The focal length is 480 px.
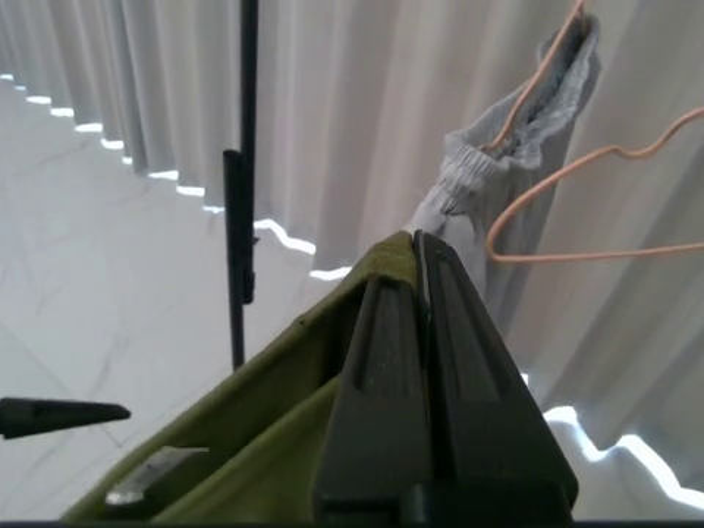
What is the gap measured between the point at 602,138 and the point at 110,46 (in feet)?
5.224

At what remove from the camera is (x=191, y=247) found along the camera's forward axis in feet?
5.336

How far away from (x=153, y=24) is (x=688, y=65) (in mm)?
1525

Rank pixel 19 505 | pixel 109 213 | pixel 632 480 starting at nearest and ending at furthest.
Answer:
pixel 19 505 → pixel 632 480 → pixel 109 213

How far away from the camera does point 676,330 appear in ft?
3.252

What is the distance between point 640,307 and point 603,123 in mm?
418

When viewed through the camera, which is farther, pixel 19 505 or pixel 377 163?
pixel 377 163

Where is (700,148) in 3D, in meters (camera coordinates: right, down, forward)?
(0.646, -0.214, 0.846)

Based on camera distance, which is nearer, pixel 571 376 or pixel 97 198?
pixel 571 376

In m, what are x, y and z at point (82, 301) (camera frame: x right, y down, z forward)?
(-0.768, 0.107, 1.391)

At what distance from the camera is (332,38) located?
4.001 ft

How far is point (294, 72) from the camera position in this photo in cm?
135.5

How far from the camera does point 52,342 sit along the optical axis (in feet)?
4.174

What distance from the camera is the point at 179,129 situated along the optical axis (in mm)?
1745

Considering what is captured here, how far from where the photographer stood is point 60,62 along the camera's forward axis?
191.9 centimetres

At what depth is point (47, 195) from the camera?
5.677ft

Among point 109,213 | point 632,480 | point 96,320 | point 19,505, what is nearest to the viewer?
point 19,505

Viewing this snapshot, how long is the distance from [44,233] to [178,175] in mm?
496

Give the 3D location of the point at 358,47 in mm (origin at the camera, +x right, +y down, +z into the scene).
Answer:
(18, -542, 1191)

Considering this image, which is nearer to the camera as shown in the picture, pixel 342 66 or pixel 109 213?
pixel 342 66

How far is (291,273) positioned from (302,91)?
57.4cm

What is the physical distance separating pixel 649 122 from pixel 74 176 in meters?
1.872

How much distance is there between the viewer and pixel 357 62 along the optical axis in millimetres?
1210
